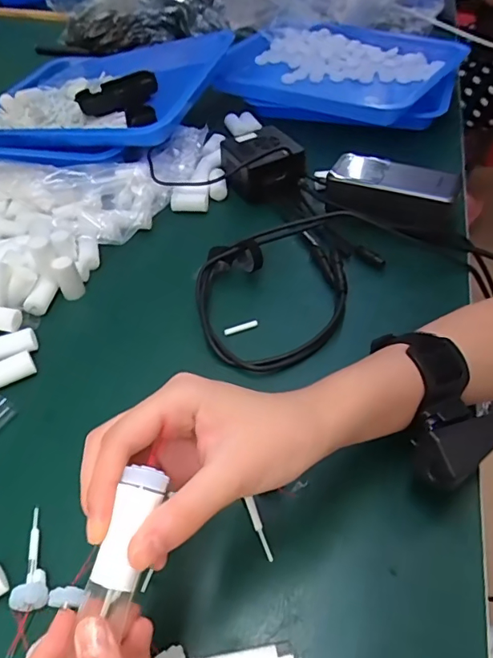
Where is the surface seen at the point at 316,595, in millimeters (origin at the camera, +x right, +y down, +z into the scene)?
(42, 159, 291)

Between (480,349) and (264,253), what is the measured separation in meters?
0.214

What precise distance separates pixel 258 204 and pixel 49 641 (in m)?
0.458

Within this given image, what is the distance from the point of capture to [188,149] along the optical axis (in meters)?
0.588

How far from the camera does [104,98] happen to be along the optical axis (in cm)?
67.7

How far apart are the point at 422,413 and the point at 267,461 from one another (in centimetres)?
13.0

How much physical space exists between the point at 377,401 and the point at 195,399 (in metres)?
0.114

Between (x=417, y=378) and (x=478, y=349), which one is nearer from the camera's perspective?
(x=417, y=378)

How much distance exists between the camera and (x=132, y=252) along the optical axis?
532mm

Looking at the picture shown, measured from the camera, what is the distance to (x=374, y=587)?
0.290 meters

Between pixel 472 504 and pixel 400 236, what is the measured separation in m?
0.274

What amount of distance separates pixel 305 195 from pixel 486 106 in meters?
1.127

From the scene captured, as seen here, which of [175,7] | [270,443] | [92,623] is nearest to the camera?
[92,623]

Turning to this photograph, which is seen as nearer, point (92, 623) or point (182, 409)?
point (92, 623)

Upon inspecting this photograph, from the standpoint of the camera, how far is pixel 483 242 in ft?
6.970

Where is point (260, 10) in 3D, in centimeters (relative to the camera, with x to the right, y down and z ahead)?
(2.5, -58.7, 90.2)

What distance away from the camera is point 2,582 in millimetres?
291

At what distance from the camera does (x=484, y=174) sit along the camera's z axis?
2077 mm

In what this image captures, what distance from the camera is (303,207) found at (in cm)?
54.8

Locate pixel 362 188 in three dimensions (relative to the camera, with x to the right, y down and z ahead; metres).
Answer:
(0.118, -0.143, 0.498)

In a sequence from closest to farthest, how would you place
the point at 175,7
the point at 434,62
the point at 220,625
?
the point at 220,625 → the point at 434,62 → the point at 175,7

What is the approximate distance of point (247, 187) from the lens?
54.3 centimetres

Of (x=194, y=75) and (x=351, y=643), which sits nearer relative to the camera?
(x=351, y=643)
